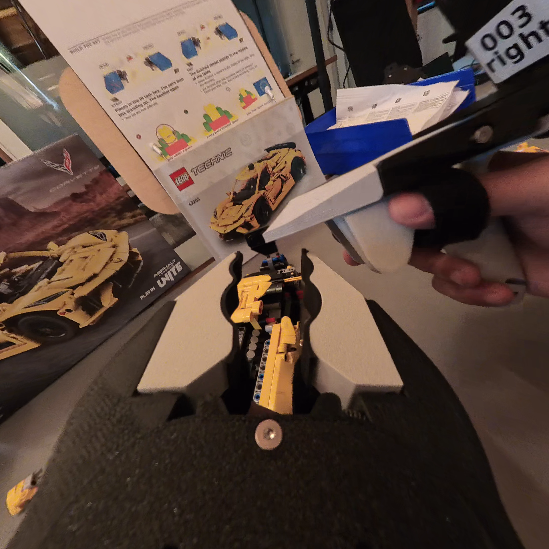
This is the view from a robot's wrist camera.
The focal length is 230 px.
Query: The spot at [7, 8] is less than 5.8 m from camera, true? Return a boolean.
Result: True
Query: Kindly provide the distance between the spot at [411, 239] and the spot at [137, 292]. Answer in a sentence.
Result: The spot at [411, 239] and the spot at [137, 292] sit about 0.432 m from each other.
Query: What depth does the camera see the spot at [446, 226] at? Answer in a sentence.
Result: In this image, the depth of the spot at [446, 226] is roughly 0.103 m.
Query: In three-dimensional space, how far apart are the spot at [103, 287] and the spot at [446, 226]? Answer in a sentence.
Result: Taking depth into account, the spot at [103, 287] and the spot at [446, 226] are 0.452 m apart.
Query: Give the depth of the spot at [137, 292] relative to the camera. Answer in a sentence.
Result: The picture puts the spot at [137, 292] at a depth of 0.411 m.
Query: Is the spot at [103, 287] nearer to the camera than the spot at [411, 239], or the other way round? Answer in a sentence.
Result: When the spot at [411, 239] and the spot at [103, 287] are compared by distance to the camera, the closer is the spot at [411, 239].
